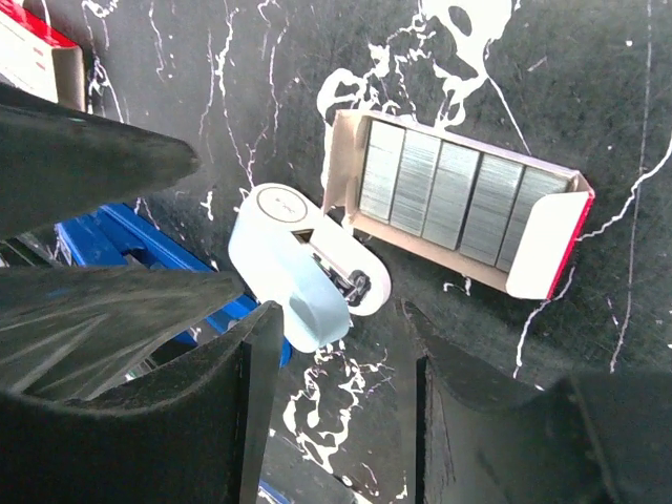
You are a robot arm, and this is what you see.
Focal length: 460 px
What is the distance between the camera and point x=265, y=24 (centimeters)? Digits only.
16.8
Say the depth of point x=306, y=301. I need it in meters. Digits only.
0.155
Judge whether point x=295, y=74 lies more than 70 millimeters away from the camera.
yes
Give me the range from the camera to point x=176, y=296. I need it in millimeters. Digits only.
125
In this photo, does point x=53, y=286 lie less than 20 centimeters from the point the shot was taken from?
yes
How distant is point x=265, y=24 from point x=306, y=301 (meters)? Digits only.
0.102
